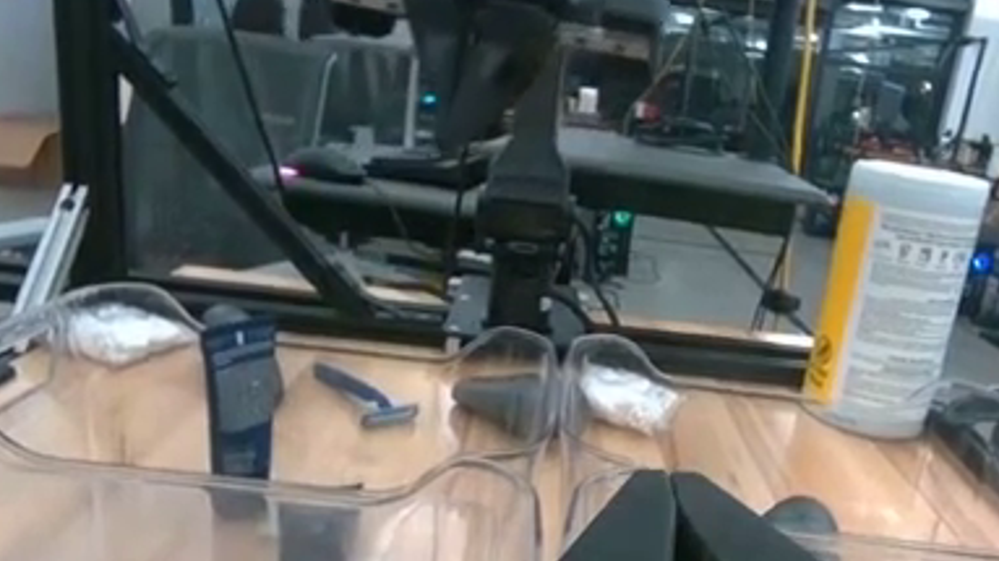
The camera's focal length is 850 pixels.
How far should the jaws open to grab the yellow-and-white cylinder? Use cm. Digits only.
10.4

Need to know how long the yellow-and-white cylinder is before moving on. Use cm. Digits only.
21.1

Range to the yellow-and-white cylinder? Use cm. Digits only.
64.1

